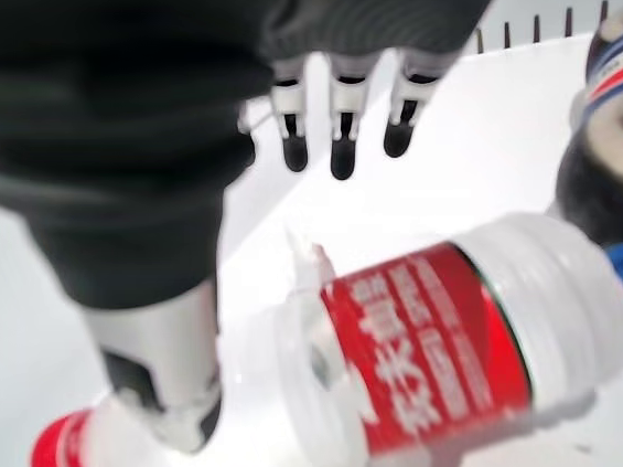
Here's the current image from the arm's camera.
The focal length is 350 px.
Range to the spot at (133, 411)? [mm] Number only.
76
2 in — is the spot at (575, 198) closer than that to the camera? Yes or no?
No.
